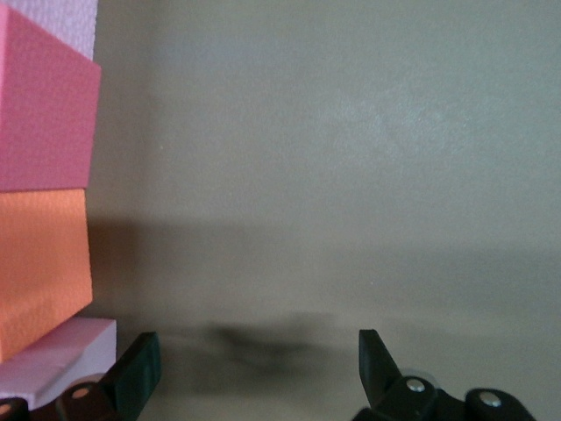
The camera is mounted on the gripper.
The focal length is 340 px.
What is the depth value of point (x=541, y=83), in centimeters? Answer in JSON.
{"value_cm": 17.3}
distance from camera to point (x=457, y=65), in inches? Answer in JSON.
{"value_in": 6.7}
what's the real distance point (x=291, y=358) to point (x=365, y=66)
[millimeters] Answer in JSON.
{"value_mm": 158}
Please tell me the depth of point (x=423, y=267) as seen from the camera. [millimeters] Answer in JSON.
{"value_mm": 181}
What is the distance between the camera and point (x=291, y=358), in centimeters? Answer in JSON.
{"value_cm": 18.4}
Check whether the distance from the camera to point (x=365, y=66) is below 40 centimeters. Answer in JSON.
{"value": true}
